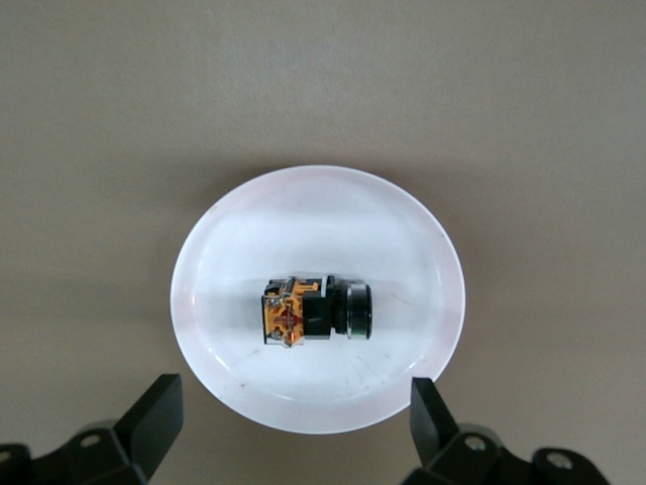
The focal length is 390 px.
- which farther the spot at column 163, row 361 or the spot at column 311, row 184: The spot at column 163, row 361.
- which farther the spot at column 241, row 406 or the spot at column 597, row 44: The spot at column 241, row 406.
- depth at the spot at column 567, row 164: 24 centimeters.
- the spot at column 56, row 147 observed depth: 23 centimeters.
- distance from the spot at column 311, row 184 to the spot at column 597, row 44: 18 centimeters.
